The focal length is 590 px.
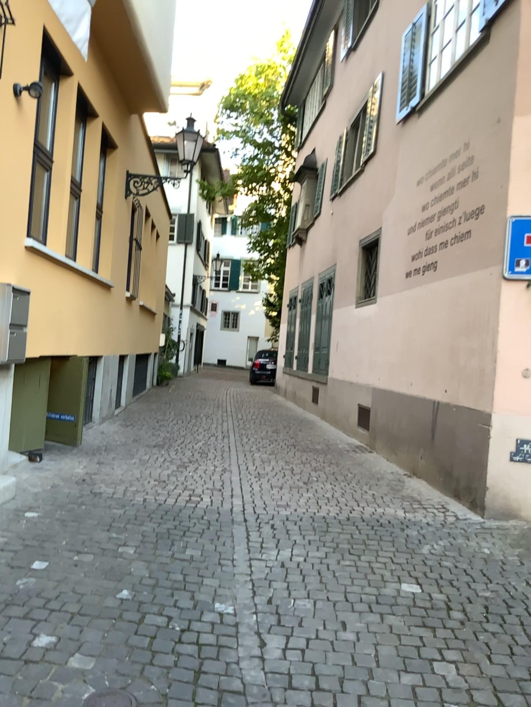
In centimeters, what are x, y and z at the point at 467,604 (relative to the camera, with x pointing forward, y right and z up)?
(329, 114, -145)

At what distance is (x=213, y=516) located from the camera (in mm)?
4516

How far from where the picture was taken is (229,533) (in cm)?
420

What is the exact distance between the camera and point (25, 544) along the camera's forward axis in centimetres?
358

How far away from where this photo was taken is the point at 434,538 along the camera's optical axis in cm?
442

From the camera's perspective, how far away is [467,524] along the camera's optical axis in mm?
4793

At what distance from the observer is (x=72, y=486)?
16.3 feet

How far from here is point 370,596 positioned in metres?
3.32

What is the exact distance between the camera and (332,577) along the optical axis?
358 cm

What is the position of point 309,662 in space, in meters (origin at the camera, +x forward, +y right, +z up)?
(2.63, 0.20, -1.42)

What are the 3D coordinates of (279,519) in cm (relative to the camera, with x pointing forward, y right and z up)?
(459, 12, -136)

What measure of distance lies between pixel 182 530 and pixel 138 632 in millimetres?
1455

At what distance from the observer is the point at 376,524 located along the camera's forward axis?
4621 millimetres

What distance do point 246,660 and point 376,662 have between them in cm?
59
